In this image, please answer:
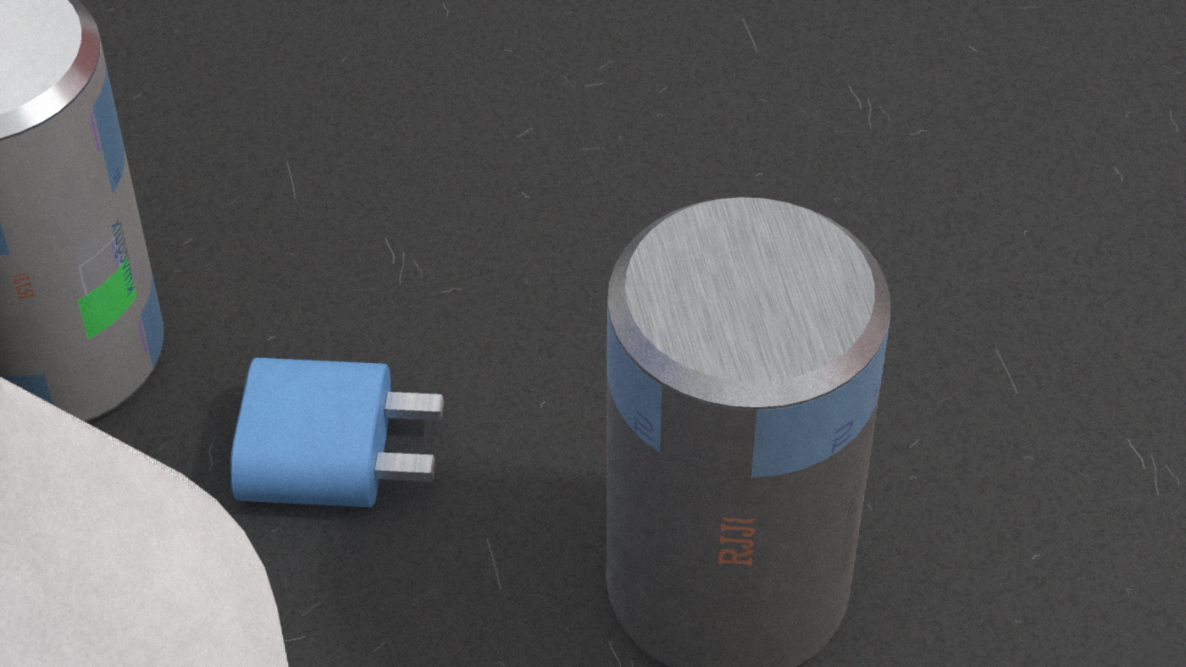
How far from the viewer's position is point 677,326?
1.689 ft

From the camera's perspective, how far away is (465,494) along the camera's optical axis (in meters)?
0.64

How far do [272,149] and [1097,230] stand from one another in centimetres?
26.4

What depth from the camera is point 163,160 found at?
2.377ft

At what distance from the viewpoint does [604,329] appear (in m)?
0.68

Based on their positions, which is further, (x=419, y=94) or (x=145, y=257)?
(x=419, y=94)

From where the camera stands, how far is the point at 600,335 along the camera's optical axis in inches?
26.57

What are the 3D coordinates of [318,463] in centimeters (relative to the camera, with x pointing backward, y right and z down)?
(-61.9, -7.6, 3.6)

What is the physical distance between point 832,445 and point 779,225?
0.05m

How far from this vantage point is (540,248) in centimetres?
69.9

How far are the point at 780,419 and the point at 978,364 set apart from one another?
17.5cm

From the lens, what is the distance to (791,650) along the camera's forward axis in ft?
1.92

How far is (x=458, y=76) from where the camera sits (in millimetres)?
750

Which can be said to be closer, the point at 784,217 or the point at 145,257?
the point at 784,217

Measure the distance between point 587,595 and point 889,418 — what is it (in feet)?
0.35

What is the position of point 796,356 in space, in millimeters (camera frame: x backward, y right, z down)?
(-509, 46, 5)

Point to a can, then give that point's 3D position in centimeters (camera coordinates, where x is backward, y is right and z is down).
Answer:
[739,430], at (-51.1, 3.3, 2.2)

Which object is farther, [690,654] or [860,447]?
[690,654]
